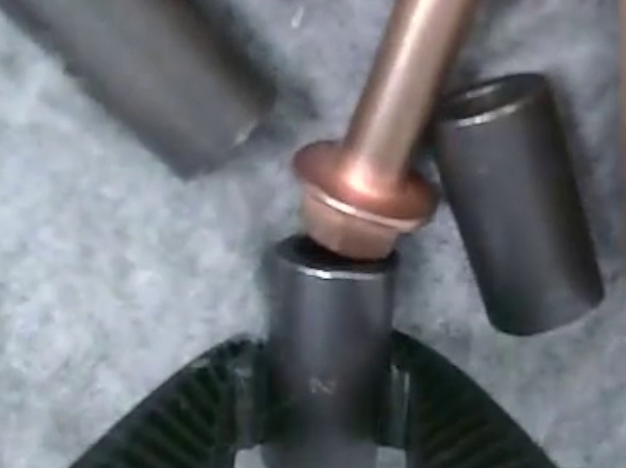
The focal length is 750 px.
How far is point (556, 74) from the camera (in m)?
0.12
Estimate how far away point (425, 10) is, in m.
0.09
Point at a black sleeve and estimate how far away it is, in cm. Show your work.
Position in the image: (326, 334)
Opposite edges: (267, 357), (388, 365)
Apparent size = √((388 − 267)² + (365 − 357)²) = 121 px
Real size ≈ 1.8 cm
Depth = focal length × real size / apparent size = 750 × 1.8 / 121 = 11.2 cm
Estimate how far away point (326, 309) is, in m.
0.10
